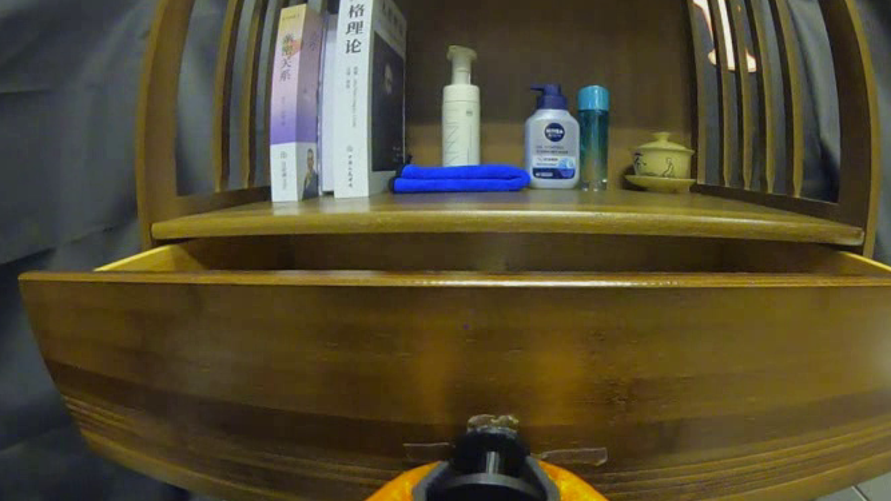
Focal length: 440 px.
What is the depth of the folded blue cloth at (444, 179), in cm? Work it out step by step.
Actual size ≈ 13.4 cm
Edges: (394, 179), (530, 179)
Size in pixels = 530 - 394 = 136 px
Distance = focal length · actual size / size in pixels = 440 · 13.4 / 136 = 43.4 cm
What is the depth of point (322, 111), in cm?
36.4
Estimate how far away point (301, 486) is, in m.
0.17
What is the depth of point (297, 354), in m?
0.15
